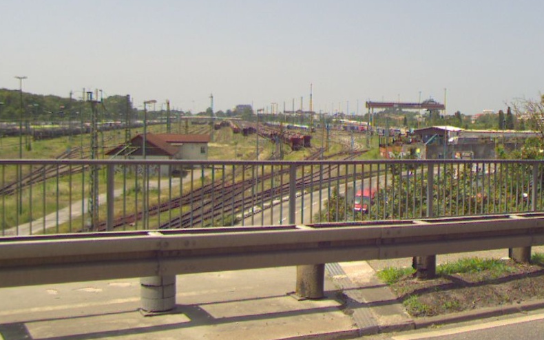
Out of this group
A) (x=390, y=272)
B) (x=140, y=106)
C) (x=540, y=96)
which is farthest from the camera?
(x=140, y=106)

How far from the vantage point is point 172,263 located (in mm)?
5304

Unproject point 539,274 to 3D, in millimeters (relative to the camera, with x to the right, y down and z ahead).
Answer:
(2791, 1052, 6855)

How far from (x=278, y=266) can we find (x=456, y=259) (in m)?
2.47

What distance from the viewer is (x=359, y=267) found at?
7.20 metres

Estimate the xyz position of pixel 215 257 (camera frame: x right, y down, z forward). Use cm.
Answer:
(-44, 66, 550)

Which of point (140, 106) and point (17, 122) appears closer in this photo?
point (140, 106)

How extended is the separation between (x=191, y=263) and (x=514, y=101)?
16.3 metres

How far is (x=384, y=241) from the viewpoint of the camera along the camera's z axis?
619 cm

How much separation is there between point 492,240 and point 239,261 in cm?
279

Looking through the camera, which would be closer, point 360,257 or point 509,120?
point 360,257

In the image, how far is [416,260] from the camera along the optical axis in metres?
6.63

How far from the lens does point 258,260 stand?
566cm

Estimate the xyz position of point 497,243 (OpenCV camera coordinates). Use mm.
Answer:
(2310, 722, 6766)

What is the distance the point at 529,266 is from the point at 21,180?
5.53 meters

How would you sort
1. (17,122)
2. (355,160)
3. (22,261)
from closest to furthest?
(22,261) → (355,160) → (17,122)

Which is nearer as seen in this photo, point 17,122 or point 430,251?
point 430,251

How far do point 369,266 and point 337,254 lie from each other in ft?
5.33

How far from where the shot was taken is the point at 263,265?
564 cm

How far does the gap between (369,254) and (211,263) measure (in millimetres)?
1498

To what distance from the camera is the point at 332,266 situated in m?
7.18

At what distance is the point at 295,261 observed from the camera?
18.9 ft

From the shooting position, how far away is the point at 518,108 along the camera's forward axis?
19578 millimetres
